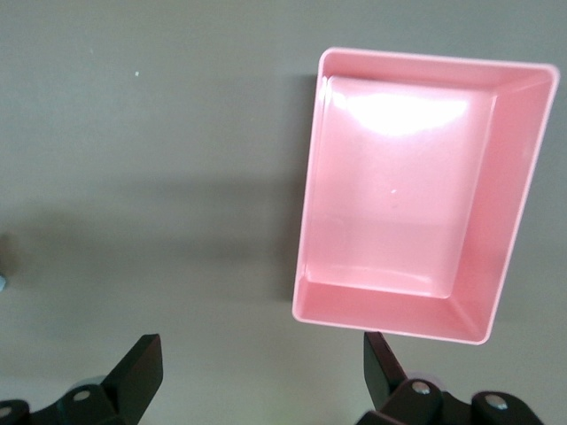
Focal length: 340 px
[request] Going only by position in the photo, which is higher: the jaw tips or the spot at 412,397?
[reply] the jaw tips
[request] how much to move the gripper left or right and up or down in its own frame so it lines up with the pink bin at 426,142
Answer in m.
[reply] 0.203 m to the right, then 0.121 m up
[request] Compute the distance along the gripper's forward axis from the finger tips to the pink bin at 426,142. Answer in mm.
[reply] 309 mm
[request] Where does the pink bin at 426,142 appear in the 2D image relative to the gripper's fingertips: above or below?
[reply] above
